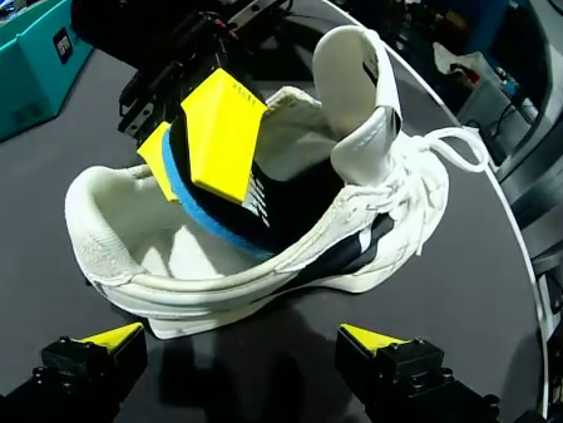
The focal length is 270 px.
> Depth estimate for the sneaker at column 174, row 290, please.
~0.101 m
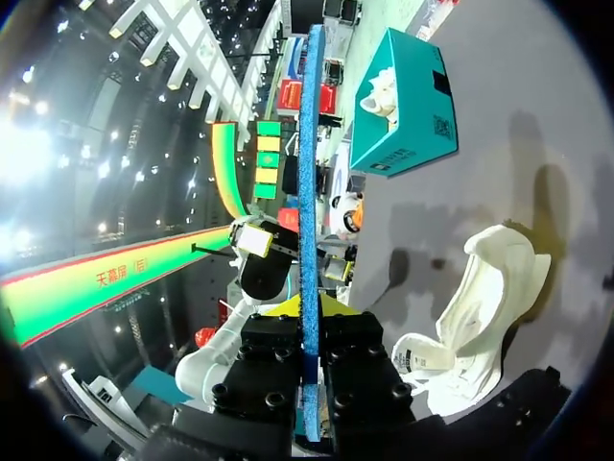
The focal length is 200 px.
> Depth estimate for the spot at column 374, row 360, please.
~0.063 m
